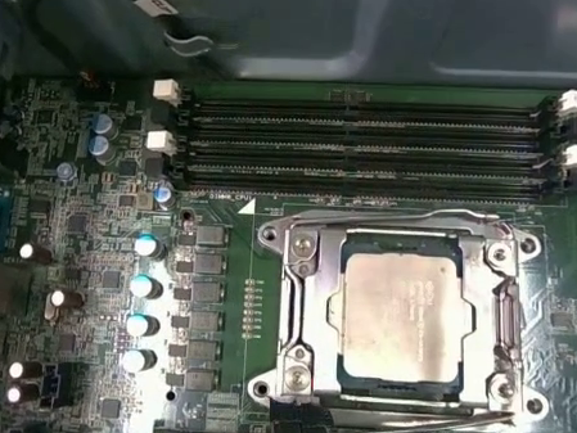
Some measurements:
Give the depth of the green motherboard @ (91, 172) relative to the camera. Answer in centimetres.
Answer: 20.1 cm from the camera.
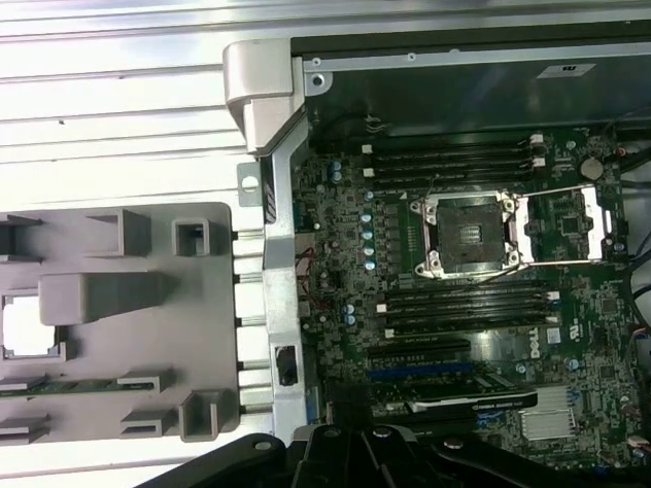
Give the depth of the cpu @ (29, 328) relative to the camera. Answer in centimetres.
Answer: 34.5 cm from the camera.
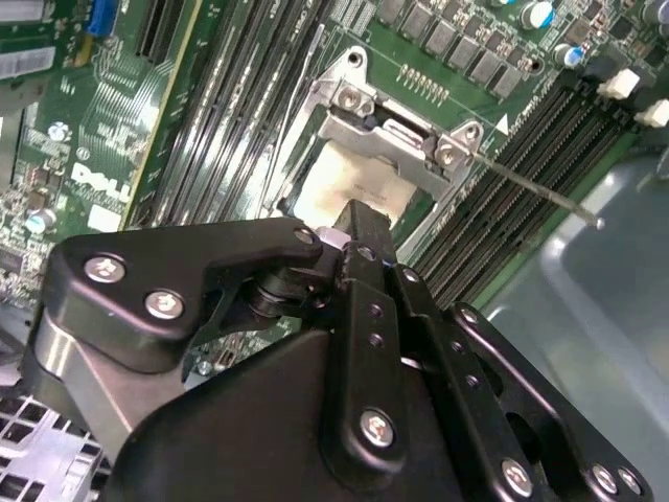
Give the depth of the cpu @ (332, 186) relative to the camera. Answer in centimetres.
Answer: 17.6 cm from the camera.
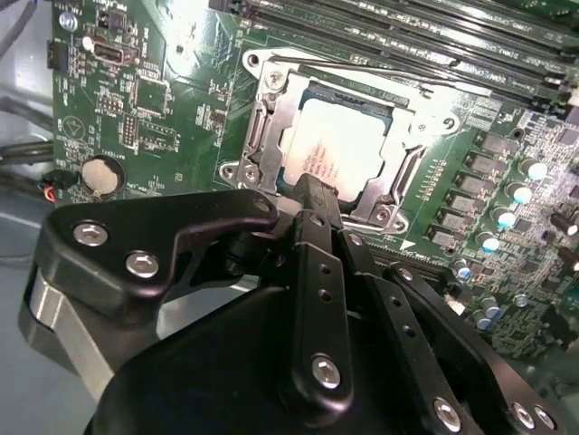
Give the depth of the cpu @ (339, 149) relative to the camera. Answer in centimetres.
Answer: 17.0 cm from the camera.
